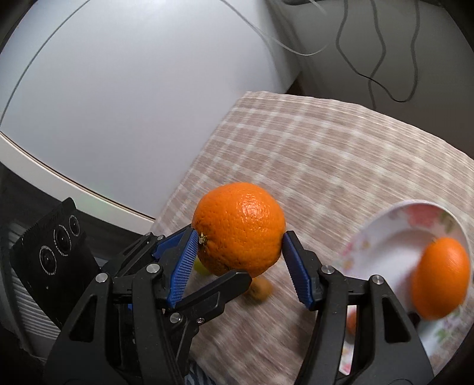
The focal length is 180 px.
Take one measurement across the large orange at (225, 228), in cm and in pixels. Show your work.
Real span ≈ 6.2 cm
Endpoints: (193, 226), (284, 232)
Span in the image = √((284 − 193)² + (232 − 226)²) = 91 px
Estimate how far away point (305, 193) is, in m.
0.211
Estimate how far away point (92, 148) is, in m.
0.227
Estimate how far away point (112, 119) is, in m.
0.234
